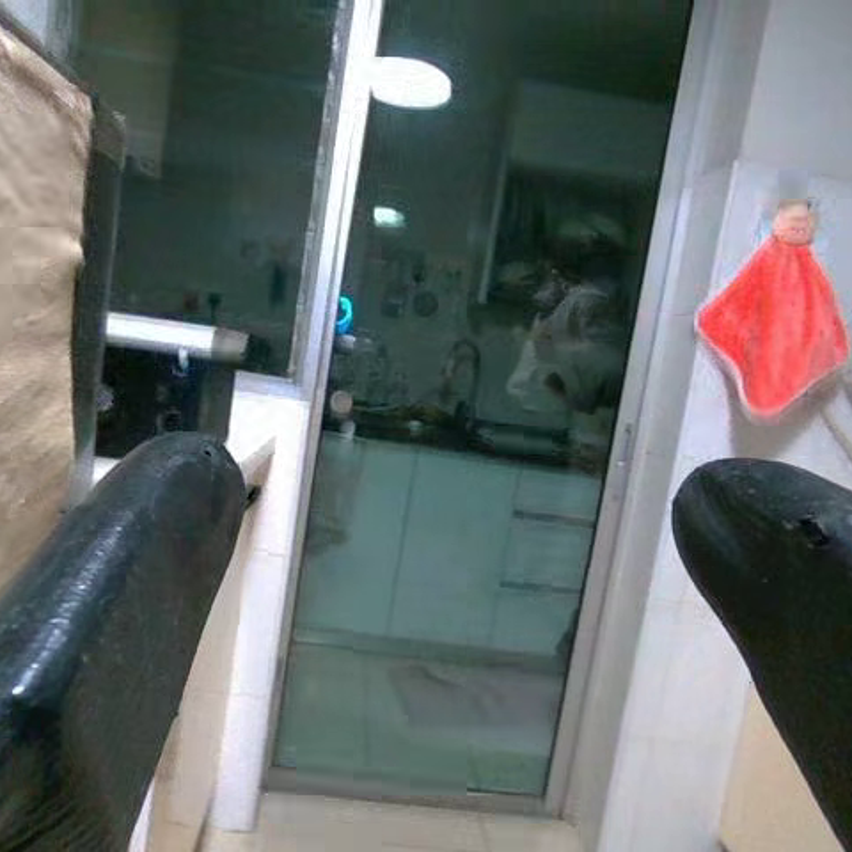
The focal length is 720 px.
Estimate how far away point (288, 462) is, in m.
1.15
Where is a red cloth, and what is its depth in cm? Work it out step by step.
Position in the image: (774, 327)
Edge pixels: (741, 269), (812, 386)
Apparent size = sqrt((812 - 741)**2 + (386 - 269)**2) = 137 px
True size ~ 20.5 cm
Depth = focal length * true size / apparent size = 720 * 20.5 / 137 = 107.7 cm
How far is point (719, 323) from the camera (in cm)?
110.3
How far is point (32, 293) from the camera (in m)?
0.43
